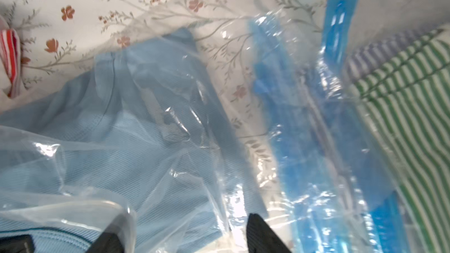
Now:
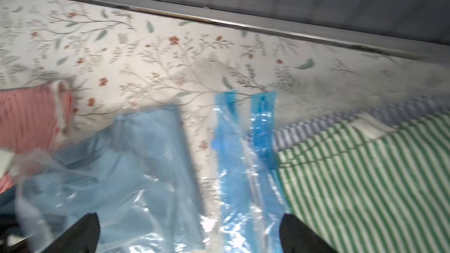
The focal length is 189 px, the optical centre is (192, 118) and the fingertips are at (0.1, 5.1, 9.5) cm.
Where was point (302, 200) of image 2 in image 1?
[393, 141]
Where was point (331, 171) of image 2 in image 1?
[421, 100]
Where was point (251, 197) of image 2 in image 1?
[321, 149]
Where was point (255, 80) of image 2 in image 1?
out of view
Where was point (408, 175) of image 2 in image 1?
out of view
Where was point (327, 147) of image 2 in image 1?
[410, 71]
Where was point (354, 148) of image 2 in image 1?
[443, 68]
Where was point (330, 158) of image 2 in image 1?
[417, 84]
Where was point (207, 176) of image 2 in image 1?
[251, 133]
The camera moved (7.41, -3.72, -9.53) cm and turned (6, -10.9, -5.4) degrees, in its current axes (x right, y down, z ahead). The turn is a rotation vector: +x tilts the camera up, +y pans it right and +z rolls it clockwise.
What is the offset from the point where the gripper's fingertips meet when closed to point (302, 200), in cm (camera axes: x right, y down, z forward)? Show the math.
Match in image 1: (393, 141)
Lens distortion: small
With the camera's turn undone = (393, 141) rotated by (-6, 10.9, 5.4) degrees = (493, 198)
Parallax in x = 493 - 302 = 191 px
Pixels from centre = 493 - 192 = 301 px
Depth = (focal length · move right - pixels from centre · move ahead) / parallax = (189 · 7.41 - 301 · (-9.53)) / 191 = (1400.49 - (-2868.53)) / 191 = 4269.02 / 191 = 22.4 cm
Right of the camera ≈ 13.1 cm
Down from the camera ≈ 9.1 cm
From the fingertips = (right, down, depth) - fingertips = (13.1, 9.1, 22.4) - (0.1, 5.1, 9.5) = (13.0, 4.0, 12.9) cm
Between the fingers? no
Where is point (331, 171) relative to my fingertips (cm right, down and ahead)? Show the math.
Match in image 1: (421, 100)
Lens distortion: small
With the camera's turn undone = (421, 100) rotated by (-6, 10.9, 5.4) degrees = (539, 148)
Parallax in x = 539 - 331 = 208 px
Pixels from centre = 539 - 192 = 347 px
Depth = (focal length · move right - pixels from centre · move ahead) / parallax = (189 · 7.41 - 347 · (-9.53)) / 208 = (1400.49 - (-3306.91)) / 208 = 4707.4 / 208 = 22.6 cm
Right of the camera ≈ 16.8 cm
Down from the camera ≈ 5.9 cm
From the fingertips = (right, down, depth) - fingertips = (16.8, 5.9, 22.6) - (0.1, 5.1, 9.5) = (16.7, 0.8, 13.1) cm
Between the fingers? no
